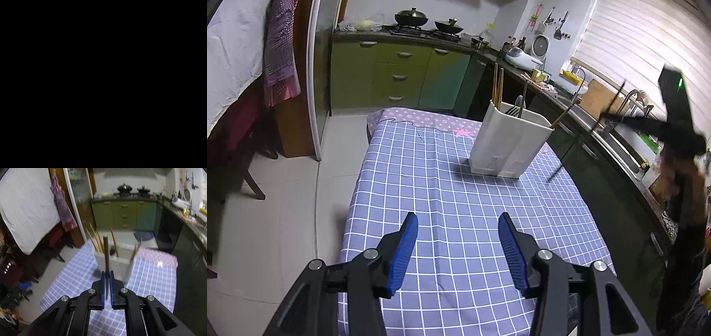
**Question:** Estimate how far from the lens the white utensil holder at pixel column 115, row 264 is. Use a full sentence.
**Answer:** Measured from the camera, the white utensil holder at pixel column 115, row 264 is 279 millimeters away.

**Question:** Depth-wise, the surface at column 46, row 239 or the surface at column 156, row 191: which comes first? Use a full sentence.
**Answer:** The nearer to the camera, of the surface at column 46, row 239 and the surface at column 156, row 191, is the surface at column 46, row 239.

**Question:** From the camera, how far is the surface at column 47, row 297? Use a full sentence.
**Answer:** The depth of the surface at column 47, row 297 is 336 millimeters.

**Question:** which one is more distant the surface at column 92, row 271 or the surface at column 44, row 256
Use a full sentence.
**Answer:** As for the surface at column 92, row 271 and the surface at column 44, row 256, the farther away is the surface at column 44, row 256.

**Question:** I'm trying to tell which is farther from the camera, the surface at column 126, row 232 or the surface at column 39, row 289. Use a full sentence.
**Answer:** Of the surface at column 126, row 232 and the surface at column 39, row 289, the more remote from the camera is the surface at column 126, row 232.

**Question:** what is distance between the white utensil holder at pixel column 115, row 264 and the surface at column 44, row 256
Use a full sentence.
**Answer:** As the crow flies, the white utensil holder at pixel column 115, row 264 to the surface at column 44, row 256 is 2079 millimeters.

